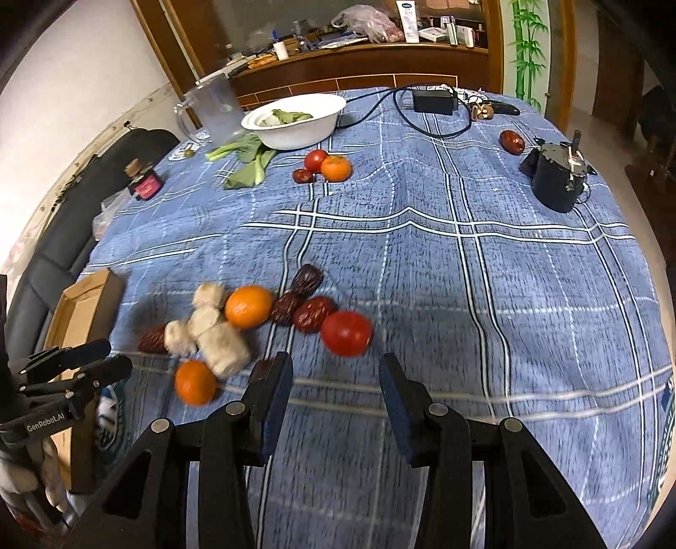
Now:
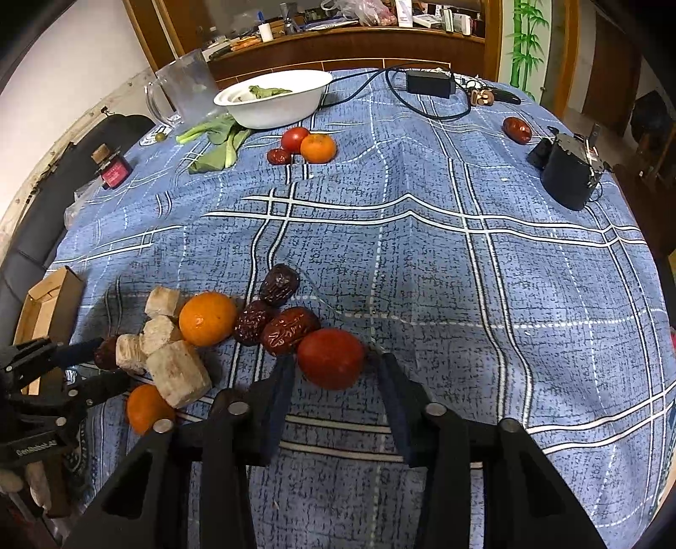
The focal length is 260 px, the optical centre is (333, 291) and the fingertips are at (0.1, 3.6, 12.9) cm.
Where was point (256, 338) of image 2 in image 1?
[289, 320]
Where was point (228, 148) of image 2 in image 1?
[256, 166]
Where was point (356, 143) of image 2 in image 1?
[368, 164]
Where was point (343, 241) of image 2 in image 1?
[357, 246]
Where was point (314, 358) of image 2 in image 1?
[334, 331]
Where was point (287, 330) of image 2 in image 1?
[313, 313]
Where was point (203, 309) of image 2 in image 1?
[245, 298]
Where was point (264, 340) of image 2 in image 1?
[295, 321]
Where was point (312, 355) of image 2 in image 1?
[332, 328]
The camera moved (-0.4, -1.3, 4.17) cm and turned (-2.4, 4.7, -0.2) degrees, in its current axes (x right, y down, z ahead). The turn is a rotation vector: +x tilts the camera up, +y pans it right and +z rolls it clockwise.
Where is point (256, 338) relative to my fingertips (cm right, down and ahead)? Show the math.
In image 1: (289, 320)
Lens distortion: small
With the camera's turn undone = (289, 320) rotated by (2.4, -4.7, 0.2) degrees = (267, 309)
Parallax in y = 309 - 338 = -29 px
Pixels from centre = 309 - 291 = 18 px
Depth = (focal length · move down - pixels from centre · move ahead) / parallax = (260 · (-1.3) - 18 · 4.17) / (-29) = (-338 - 75.06) / (-29) = -413.06 / (-29) = 14.2 cm
Right of the camera ≈ -4.4 cm
Down from the camera ≈ 2.7 cm
Offset = (right, down, depth) - fingertips = (-4.4, 2.7, 14.2) - (0.1, 3.6, 12.9) = (-4.5, -0.9, 1.3) cm
If I closed now, would that point be between the fingertips? maybe
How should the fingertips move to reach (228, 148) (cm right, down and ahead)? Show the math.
In image 1: (256, 166)
Lens distortion: too large to triangulate
Depth ≈ 25.2 cm
Right of the camera ≈ -12.3 cm
Down from the camera ≈ -16.7 cm
Offset = (right, down, depth) - fingertips = (-12.3, -16.7, 25.2) - (0.1, 3.6, 12.9) = (-12.4, -20.3, 12.3) cm
If I closed now, would that point be between the fingertips? no
